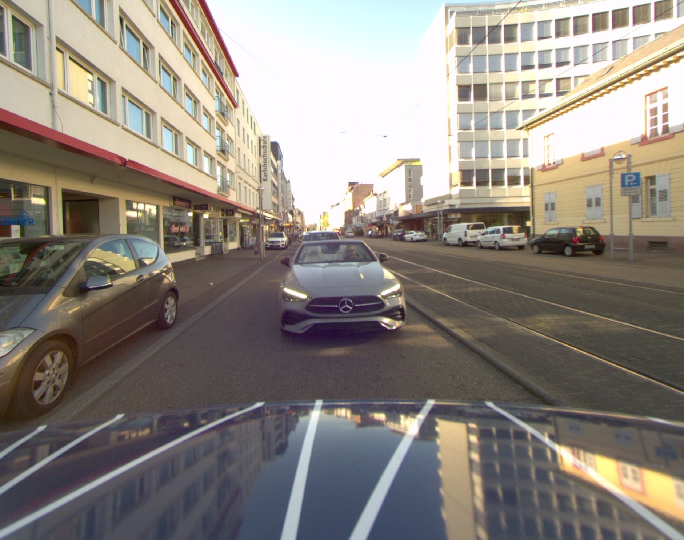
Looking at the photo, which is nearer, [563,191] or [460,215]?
[563,191]

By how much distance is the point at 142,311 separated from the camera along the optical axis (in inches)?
177

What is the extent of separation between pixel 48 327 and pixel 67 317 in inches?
8.8

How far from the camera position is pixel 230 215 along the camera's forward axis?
23627 millimetres

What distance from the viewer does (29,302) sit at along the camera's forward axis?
117 inches

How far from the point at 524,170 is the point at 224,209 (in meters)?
33.0

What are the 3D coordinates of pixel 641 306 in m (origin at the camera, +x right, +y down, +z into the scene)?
(5.68, 0.65, 6.86)

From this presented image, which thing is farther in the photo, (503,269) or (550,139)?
(550,139)

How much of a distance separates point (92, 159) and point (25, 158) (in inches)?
46.9

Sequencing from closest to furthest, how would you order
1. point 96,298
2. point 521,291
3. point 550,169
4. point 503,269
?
point 96,298 < point 521,291 < point 503,269 < point 550,169

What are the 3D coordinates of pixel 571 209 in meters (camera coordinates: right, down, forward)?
(14.49, -3.97, 21.89)

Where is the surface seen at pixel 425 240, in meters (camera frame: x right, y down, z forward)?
(10.15, -3.92, 41.74)

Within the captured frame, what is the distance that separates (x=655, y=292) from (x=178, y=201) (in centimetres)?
1686

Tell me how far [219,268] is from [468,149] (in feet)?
107

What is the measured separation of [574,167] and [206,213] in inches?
905

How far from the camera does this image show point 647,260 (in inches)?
580

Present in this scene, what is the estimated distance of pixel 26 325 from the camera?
9.14 feet

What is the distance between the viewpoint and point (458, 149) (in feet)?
122

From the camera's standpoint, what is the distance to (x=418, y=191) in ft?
188

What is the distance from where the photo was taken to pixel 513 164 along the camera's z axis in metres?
37.3

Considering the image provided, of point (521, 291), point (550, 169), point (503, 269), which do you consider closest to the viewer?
point (521, 291)

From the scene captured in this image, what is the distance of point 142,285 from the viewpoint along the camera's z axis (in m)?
4.54

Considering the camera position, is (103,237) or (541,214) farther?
(541,214)
